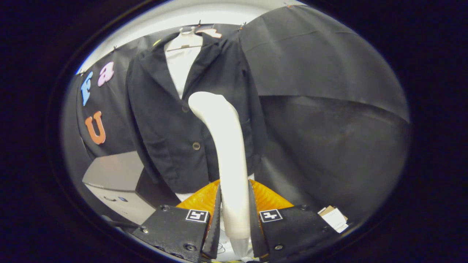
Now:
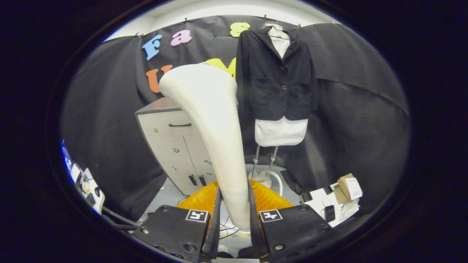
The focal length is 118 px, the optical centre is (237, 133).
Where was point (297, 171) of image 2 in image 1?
hidden
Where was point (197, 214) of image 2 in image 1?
on the gripper
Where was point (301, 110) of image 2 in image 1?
hidden
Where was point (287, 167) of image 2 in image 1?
hidden
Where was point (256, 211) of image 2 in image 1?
on the gripper
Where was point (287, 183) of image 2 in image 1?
hidden
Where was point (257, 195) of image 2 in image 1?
on the gripper
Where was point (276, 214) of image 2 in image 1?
on the gripper
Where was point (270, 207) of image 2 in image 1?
on the gripper
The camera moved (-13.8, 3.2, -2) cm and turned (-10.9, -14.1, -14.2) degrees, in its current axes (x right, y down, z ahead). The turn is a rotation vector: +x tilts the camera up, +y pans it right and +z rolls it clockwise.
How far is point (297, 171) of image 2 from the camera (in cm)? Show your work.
Match in image 1: hidden, so can't triangulate
Estimated depth ≈ 49.6 cm
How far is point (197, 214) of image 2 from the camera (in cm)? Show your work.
Match in image 1: it moves with the camera, so can't triangulate
Estimated depth ≈ 5.7 cm
